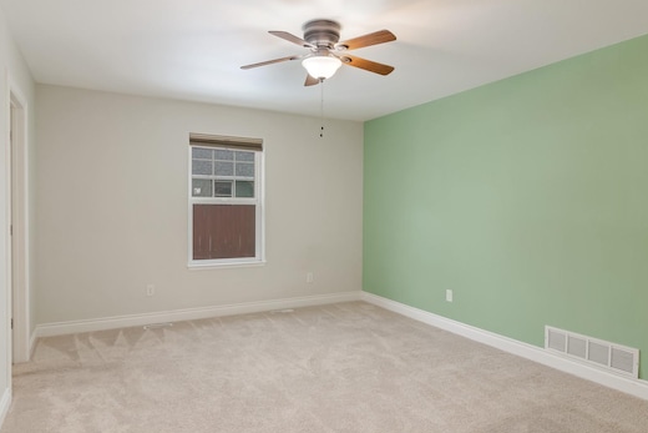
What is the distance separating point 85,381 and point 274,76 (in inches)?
113

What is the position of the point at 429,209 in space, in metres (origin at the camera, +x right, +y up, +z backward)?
(1.17, 0.09, -4.72)

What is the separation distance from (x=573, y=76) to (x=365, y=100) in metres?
1.95

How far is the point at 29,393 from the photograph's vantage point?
2.75 m

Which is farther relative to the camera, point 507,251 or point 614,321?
point 507,251

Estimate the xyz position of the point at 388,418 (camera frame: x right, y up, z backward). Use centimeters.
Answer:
(39, -123, -259)

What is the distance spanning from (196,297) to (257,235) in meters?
1.06

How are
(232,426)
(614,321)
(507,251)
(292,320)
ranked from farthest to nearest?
1. (292,320)
2. (507,251)
3. (614,321)
4. (232,426)

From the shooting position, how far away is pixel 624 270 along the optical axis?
10.2ft

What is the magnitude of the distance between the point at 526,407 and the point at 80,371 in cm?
322

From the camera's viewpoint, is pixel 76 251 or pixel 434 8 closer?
pixel 434 8

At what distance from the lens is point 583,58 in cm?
326

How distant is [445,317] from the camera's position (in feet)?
14.8

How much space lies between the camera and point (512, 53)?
10.5 feet

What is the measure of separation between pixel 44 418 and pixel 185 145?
9.66 feet

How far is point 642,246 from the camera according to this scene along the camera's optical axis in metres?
2.99

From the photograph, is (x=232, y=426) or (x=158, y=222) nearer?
(x=232, y=426)

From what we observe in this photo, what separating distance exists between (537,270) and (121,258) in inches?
158

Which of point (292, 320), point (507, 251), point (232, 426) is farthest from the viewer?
point (292, 320)

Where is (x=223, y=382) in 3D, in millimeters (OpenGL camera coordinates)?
(-742, -1215, -3031)

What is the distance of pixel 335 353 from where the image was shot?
3689 mm

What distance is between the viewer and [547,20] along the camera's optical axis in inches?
105

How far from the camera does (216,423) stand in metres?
2.47
